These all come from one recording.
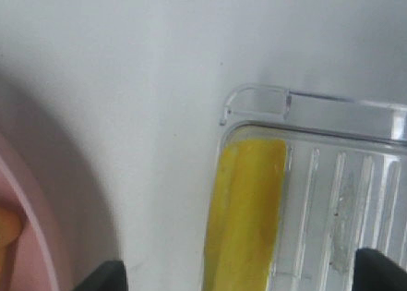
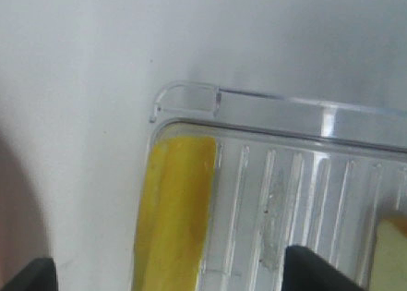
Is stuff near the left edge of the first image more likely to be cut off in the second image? yes
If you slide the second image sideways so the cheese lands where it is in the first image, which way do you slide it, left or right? right
